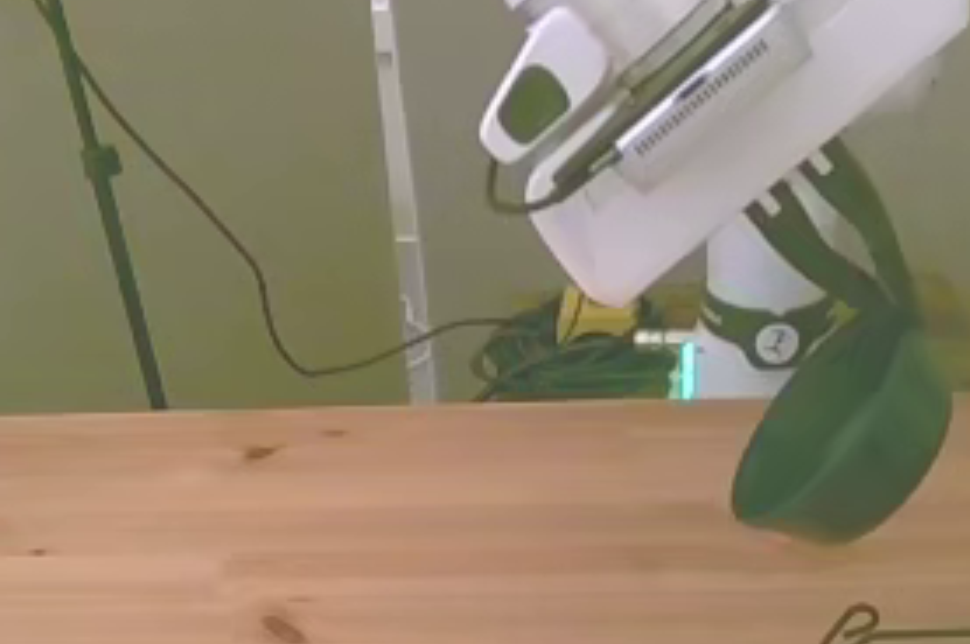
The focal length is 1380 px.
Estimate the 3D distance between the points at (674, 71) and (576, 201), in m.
0.070
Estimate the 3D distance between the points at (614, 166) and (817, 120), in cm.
8.6
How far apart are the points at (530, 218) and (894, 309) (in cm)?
16.7
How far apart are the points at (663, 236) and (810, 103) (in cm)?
8.1
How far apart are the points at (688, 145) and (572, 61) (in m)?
0.062
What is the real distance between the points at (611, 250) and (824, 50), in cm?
11.9
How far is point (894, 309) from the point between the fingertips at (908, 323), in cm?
1.2
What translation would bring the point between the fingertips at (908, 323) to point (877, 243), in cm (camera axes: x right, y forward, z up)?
-2.0, -2.7, 3.1
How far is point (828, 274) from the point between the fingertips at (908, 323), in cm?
4.8
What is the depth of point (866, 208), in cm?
58.8
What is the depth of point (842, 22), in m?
0.548
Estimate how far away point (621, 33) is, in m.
0.533
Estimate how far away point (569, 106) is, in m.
0.556
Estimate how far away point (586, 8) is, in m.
0.531
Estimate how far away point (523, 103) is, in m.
0.559
